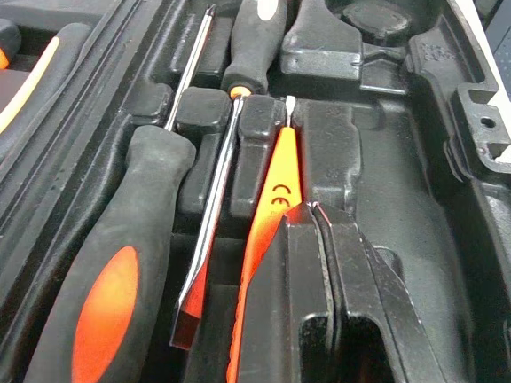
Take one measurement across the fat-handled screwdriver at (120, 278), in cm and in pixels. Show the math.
Physical size ≈ 2.4 cm
Endpoints: (74, 261), (162, 294)
Apparent size = √((162 − 74)² + (294 − 261)²) = 94 px
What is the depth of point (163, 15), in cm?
15.7
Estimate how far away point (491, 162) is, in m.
0.112
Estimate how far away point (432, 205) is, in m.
0.127
